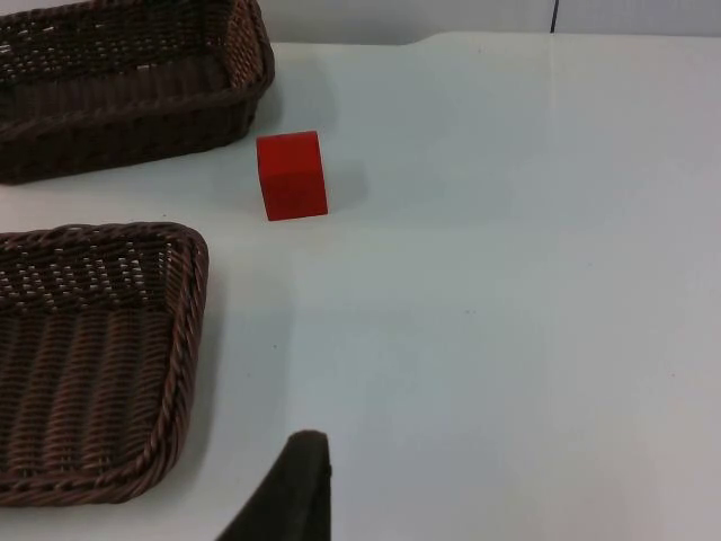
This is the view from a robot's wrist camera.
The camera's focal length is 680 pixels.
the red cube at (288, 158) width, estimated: 4.7 cm
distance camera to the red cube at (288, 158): 53.3 cm
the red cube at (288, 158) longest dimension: 6.7 cm
